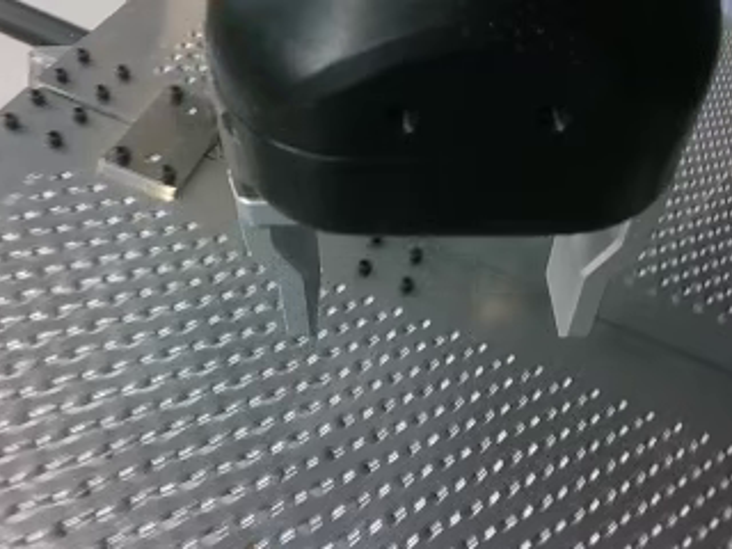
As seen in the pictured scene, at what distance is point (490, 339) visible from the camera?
1.473 feet

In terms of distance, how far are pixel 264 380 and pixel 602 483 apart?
0.205 meters

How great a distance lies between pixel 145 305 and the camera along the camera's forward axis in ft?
1.270

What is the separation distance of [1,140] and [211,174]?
0.126 m

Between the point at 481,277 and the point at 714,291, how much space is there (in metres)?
0.216

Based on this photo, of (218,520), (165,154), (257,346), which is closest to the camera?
(218,520)

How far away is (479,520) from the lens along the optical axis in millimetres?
360

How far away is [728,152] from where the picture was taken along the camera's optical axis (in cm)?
73.1

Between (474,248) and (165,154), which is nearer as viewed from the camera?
(165,154)

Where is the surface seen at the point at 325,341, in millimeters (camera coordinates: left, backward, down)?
(23, -407, 40)

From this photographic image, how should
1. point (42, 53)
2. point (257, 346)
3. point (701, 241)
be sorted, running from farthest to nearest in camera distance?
point (701, 241), point (42, 53), point (257, 346)

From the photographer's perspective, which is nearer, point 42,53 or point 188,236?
point 188,236

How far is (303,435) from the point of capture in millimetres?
360

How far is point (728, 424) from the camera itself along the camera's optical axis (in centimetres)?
46.4

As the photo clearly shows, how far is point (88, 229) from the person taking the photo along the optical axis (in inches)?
16.14

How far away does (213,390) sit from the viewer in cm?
36.4

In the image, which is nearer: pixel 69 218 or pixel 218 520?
pixel 218 520

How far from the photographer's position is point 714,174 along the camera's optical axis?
689mm

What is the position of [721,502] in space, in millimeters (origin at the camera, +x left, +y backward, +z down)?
(-218, -419, 140)

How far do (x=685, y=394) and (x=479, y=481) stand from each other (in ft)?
0.609

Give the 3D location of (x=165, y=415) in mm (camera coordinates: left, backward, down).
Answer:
(100, -348, 70)

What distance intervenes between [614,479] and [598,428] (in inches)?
1.31

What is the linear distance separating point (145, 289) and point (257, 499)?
0.137 m
